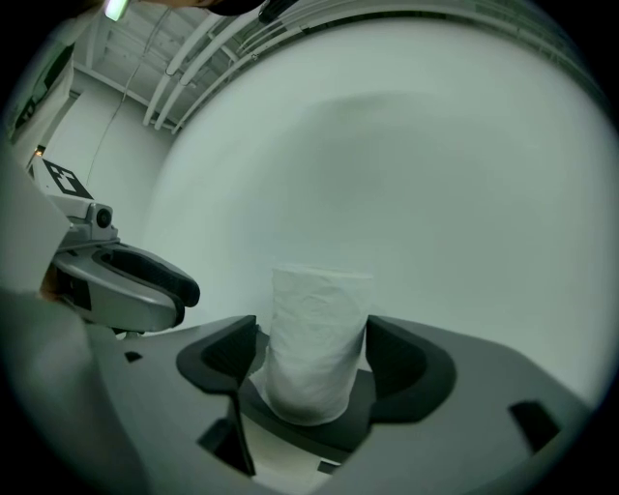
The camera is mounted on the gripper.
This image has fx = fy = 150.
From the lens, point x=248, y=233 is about 0.205 m away.
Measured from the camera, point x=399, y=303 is 0.116 m away.
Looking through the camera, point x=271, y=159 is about 0.211 m away.
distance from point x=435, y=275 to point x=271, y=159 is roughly 0.263 m
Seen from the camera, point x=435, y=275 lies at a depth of 0.106 m.
